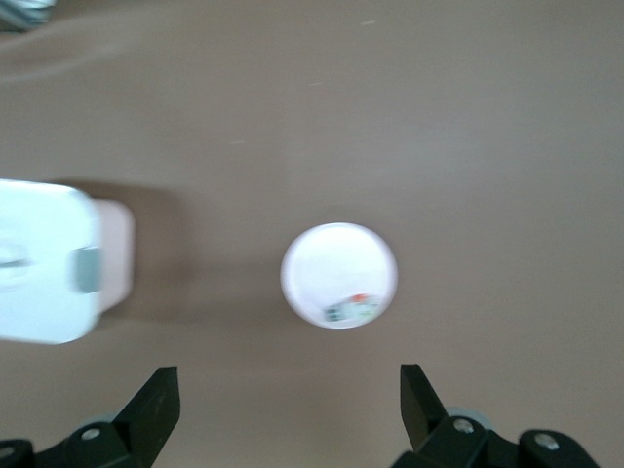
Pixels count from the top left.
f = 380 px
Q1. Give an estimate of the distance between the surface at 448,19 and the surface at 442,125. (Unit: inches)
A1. About 6.6 in

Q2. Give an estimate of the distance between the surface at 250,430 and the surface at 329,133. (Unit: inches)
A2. About 22.4 in

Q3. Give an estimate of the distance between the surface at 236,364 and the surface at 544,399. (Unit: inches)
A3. About 21.6 in

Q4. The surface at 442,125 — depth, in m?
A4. About 0.622 m

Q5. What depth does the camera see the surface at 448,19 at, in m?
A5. About 0.605 m

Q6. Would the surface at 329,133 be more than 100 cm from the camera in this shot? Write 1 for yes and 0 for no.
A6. 0

